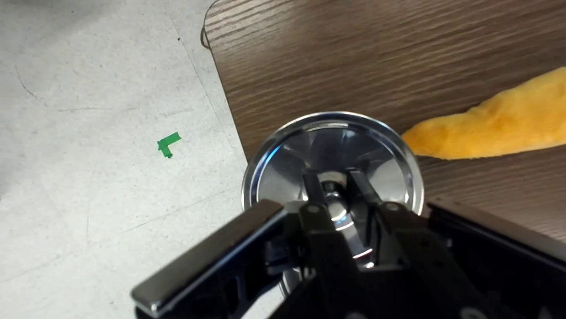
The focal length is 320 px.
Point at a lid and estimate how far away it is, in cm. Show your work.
Location: (329, 142)
Endpoints: (252, 159), (416, 164)
Span in the image = √((416 − 252)² + (164 − 159)²) = 164 px
Real span ≈ 9.1 cm
Distance = focal length × real span ÷ span in the image = 320 × 9.1 ÷ 164 = 17.8 cm
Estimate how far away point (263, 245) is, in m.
0.109
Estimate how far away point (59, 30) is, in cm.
90.4
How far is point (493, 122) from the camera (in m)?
0.173
